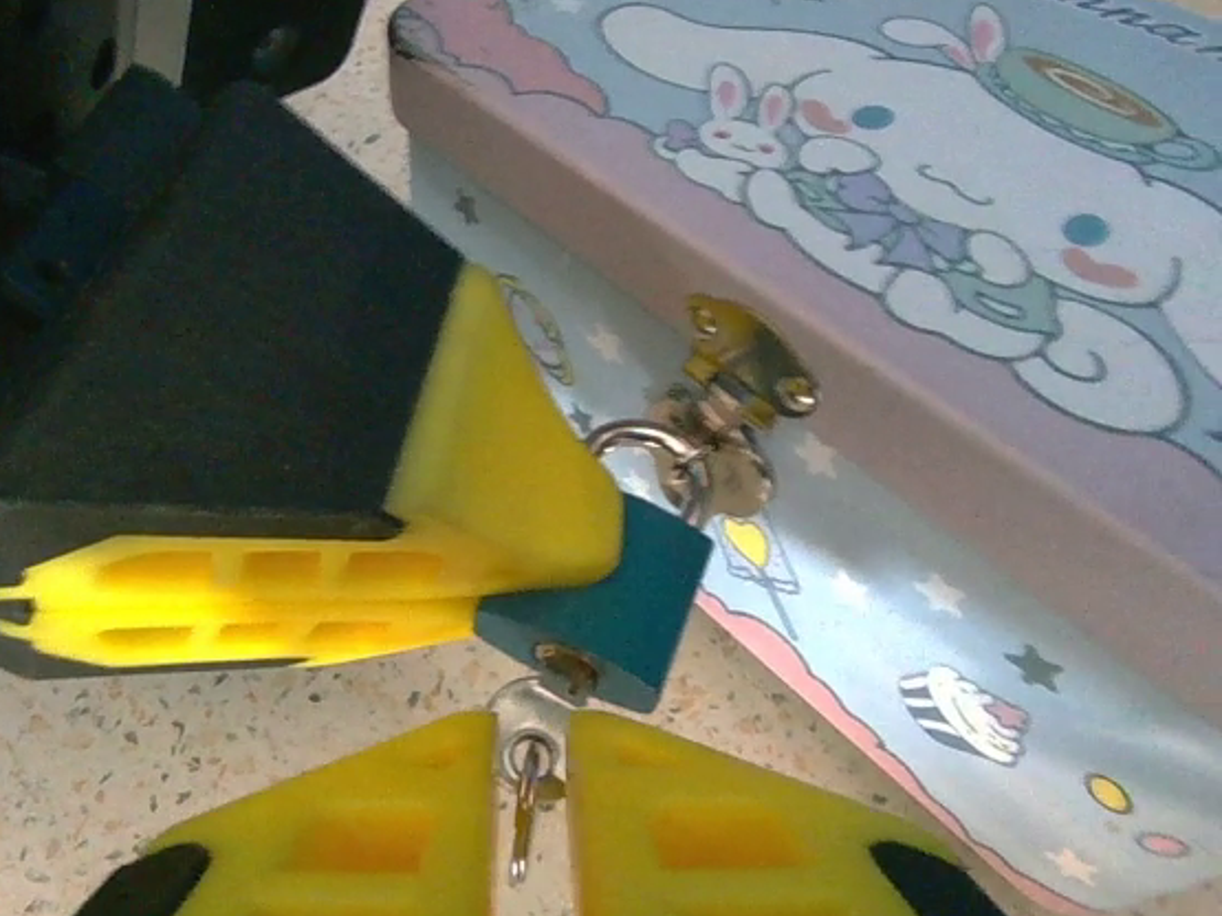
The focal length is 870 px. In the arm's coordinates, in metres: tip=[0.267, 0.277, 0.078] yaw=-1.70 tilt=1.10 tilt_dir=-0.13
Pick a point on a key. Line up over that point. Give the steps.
Key: pixel (529, 760)
Where the gripper would land: (533, 794)
Offset right in the image: about -0.001 m
Offset up in the image: about 0.004 m
Image right, in the arm's axes = (cos(yaw), sin(yaw)) = (cos(-1.70), sin(-1.70)) = (-0.129, -0.992)
Image up, in the arm's axes = (-sin(yaw), cos(yaw)) = (0.992, -0.129)
Move = offset right * image right + offset up * image up = -0.001 * (-0.129, -0.992) + 0.004 * (0.992, -0.129) = (0.004, 0.000) m
New position = tip + move = (0.267, 0.277) + (0.004, 0.000) = (0.271, 0.277) m
Distance to move = sqrt(0.004^2 + 0.000^2) = 0.004 m
Lined up already (within 0.02 m)? 0.004 < 0.02, so yes
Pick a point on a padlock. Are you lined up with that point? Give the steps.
Padlock: pixel (617, 597)
Where the gripper would land: (533, 794)
Offset right in the image: about 0.011 m
Offset up in the image: about 0.019 m
Image right, in the arm's axes = (cos(yaw), sin(yaw)) = (cos(-1.70), sin(-1.70)) = (-0.129, -0.992)
Image up, in the arm's axes = (-sin(yaw), cos(yaw)) = (0.992, -0.129)
Move = offset right * image right + offset up * image up = 0.011 * (-0.129, -0.992) + 0.019 * (0.992, -0.129) = (0.017, -0.013) m
New position = tip + move = (0.267, 0.277) + (0.017, -0.013) = (0.284, 0.264) m
Distance to move = sqrt(0.017^2 + (-0.013)^2) = 0.021 m
Lined up (within 0.02 m)? 0.021 >= 0.02, so no
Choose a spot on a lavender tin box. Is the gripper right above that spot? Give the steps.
Lavender tin box: pixel (870, 183)
Where the gripper would land: (533, 794)
Offset right in the image: about 0.050 m
Offset up in the image: about 0.075 m
Image right, in the arm's axes = (cos(yaw), sin(yaw)) = (cos(-1.70), sin(-1.70)) = (-0.129, -0.992)
Image up, in the arm's axes = (-sin(yaw), cos(yaw)) = (0.992, -0.129)
Move = offset right * image right + offset up * image up = 0.050 * (-0.129, -0.992) + 0.075 * (0.992, -0.129) = (0.068, -0.059) m
New position = tip + move = (0.267, 0.277) + (0.068, -0.059) = (0.335, 0.218) m
Distance to move = sqrt(0.068^2 + (-0.059)^2) = 0.090 m
Lined up (within 0.02 m)? 0.090 >= 0.02, so no
